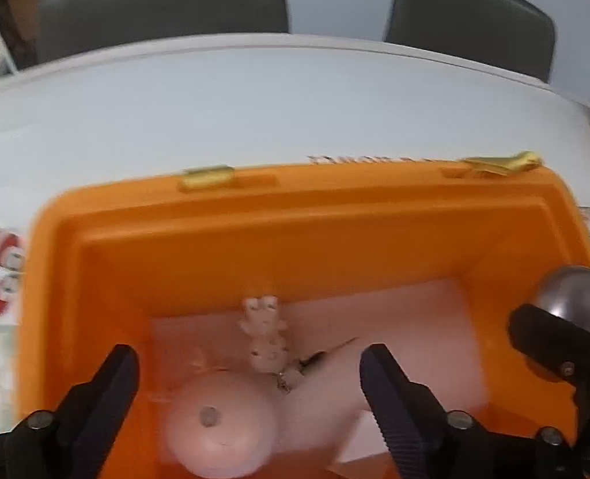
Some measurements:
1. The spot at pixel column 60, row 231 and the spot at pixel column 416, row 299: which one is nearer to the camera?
spot at pixel column 60, row 231
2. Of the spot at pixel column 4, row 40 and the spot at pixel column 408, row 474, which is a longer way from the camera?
spot at pixel column 4, row 40
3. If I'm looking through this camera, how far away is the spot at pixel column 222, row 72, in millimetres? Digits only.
396
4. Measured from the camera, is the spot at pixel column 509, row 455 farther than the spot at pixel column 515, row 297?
No.
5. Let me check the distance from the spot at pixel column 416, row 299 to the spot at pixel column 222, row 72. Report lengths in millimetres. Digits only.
337
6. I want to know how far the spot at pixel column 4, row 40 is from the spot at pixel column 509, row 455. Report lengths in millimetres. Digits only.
1307
